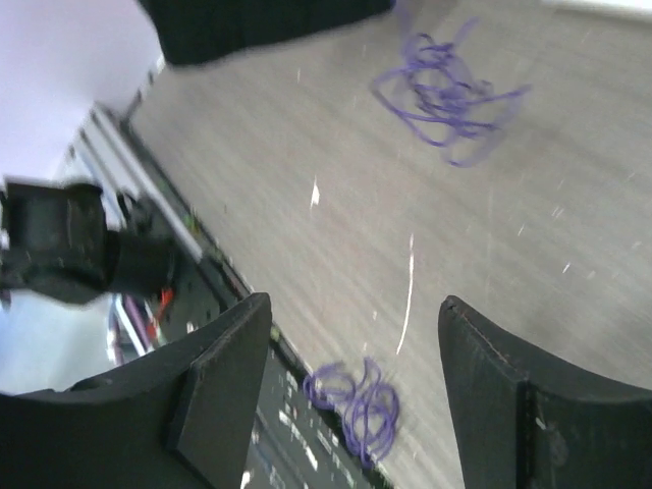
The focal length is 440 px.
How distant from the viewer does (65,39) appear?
567 mm

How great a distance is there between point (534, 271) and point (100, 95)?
613 millimetres

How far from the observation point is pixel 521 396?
0.232 ft

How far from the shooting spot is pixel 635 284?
0.220 m

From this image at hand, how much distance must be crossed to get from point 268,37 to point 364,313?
0.192 metres

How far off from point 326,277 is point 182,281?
160mm

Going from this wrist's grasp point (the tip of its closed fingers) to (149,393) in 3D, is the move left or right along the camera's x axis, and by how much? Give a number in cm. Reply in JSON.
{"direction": "left", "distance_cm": 3.6}

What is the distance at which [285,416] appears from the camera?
337mm

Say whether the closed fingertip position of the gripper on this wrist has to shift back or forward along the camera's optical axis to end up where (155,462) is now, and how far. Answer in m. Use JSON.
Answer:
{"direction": "back", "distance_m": 0.081}

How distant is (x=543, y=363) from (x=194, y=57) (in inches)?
10.06

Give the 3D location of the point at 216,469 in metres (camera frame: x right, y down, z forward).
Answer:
(-0.023, 0.049, 0.096)

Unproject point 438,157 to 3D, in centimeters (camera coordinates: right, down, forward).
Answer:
(8.0, -6.1, 30.5)

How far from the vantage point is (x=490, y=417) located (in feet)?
0.289

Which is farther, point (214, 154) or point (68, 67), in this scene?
point (68, 67)

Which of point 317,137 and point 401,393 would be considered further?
point 317,137

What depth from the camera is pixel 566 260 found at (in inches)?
9.56

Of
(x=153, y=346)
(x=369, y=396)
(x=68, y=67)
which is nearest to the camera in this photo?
(x=369, y=396)

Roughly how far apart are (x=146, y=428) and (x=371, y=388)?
252mm

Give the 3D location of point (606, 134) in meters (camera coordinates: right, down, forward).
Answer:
(0.163, -0.064, 0.243)

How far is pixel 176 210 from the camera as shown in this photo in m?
0.475

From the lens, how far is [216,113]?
468 mm

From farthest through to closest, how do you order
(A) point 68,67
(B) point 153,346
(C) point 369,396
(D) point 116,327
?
(A) point 68,67
(D) point 116,327
(B) point 153,346
(C) point 369,396

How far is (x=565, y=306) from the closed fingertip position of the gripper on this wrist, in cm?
15.6

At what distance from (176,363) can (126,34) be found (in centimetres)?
63.8

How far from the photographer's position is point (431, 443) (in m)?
0.268

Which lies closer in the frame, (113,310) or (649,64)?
(649,64)

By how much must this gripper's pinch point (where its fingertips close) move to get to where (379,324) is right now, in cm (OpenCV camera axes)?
(2.9, 3.6, 15.7)
